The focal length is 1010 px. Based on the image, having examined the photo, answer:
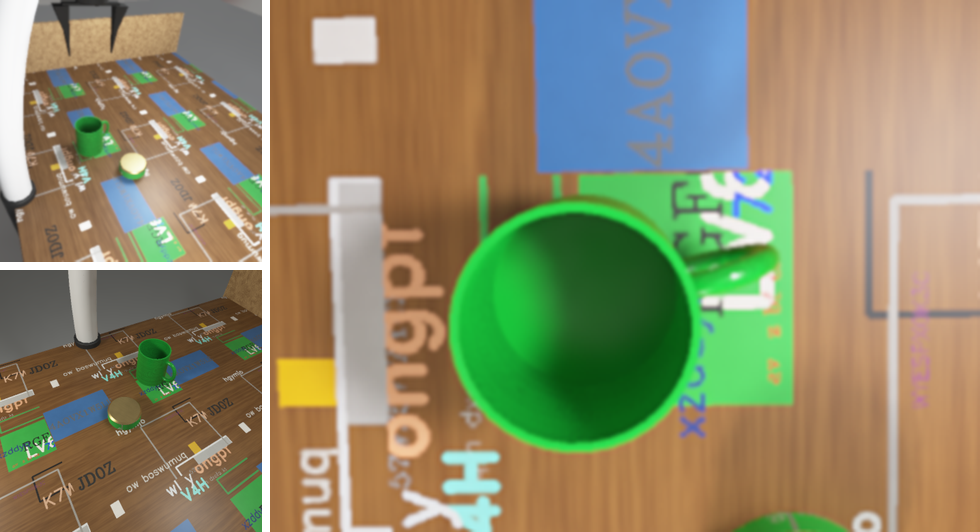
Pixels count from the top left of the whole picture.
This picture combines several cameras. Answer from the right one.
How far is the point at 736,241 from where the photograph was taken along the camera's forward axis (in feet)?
1.482

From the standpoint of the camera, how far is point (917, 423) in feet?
1.511

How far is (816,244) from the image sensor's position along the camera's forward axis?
1.483 ft

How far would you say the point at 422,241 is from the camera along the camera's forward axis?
451 millimetres

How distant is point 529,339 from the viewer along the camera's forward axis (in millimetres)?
452

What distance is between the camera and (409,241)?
0.451 metres

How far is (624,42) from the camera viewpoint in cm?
44.3
